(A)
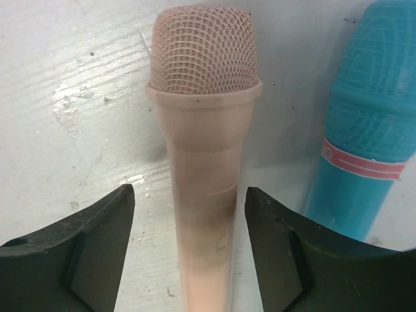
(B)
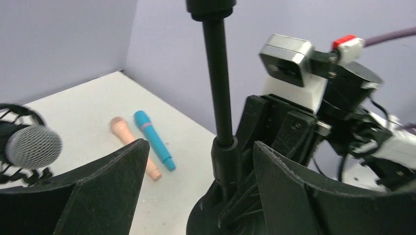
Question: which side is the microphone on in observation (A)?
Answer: Right.

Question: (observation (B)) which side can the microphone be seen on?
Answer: Left.

